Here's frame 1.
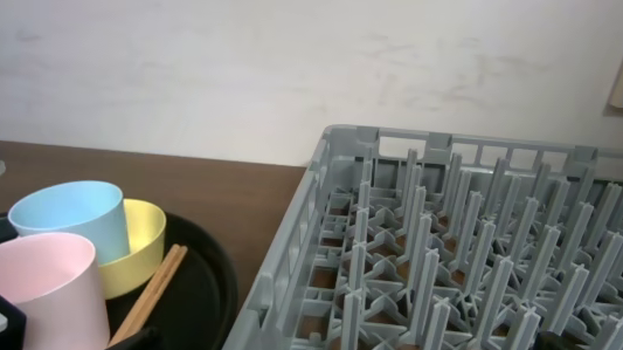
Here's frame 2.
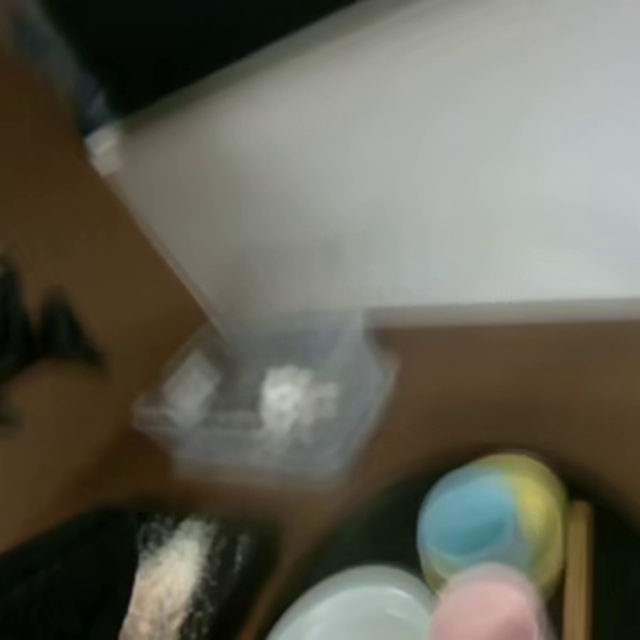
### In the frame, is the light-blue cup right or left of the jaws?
Right.

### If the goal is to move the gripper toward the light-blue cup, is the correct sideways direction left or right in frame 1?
Left.

